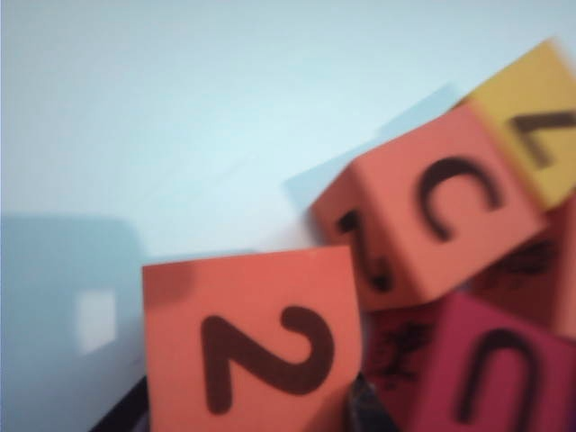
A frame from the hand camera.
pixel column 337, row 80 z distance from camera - 0.190 meters
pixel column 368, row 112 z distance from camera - 0.190 meters
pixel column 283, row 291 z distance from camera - 0.094 meters
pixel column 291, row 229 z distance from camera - 0.169 meters
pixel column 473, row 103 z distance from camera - 0.140 meters
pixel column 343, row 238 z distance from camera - 0.153 meters
